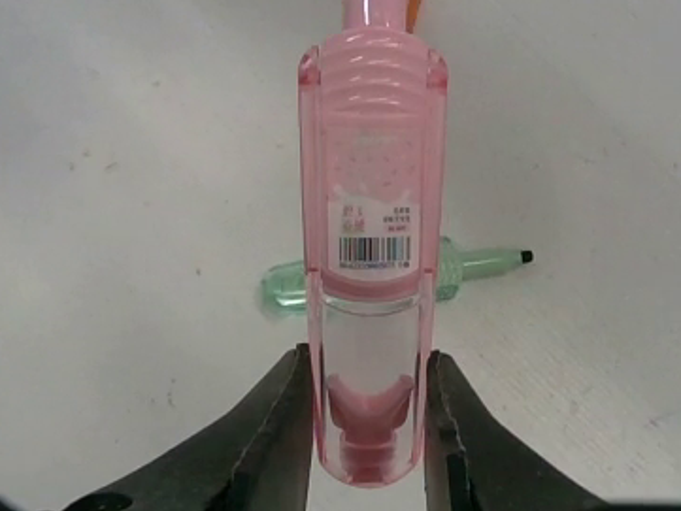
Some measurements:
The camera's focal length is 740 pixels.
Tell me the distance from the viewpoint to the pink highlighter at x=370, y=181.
around 5.1 in
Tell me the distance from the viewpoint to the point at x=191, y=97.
around 14.1 in
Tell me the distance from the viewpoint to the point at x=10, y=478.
around 12.8 in
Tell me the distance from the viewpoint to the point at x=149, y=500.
around 3.0 in
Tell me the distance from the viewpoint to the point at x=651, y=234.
around 12.3 in
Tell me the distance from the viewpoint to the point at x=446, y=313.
around 12.5 in
